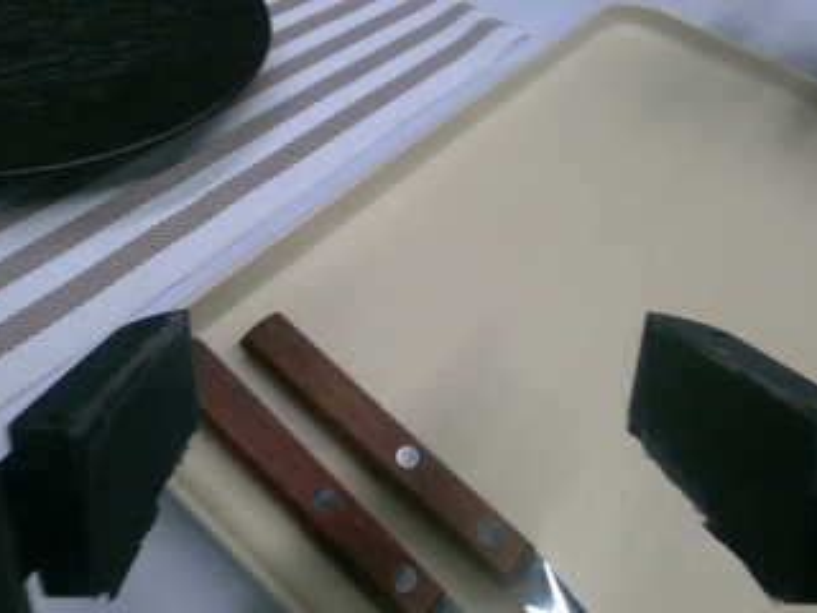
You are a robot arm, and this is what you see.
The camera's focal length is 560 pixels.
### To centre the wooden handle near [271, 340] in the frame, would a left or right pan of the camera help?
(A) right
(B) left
B

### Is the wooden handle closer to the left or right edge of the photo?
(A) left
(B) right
A

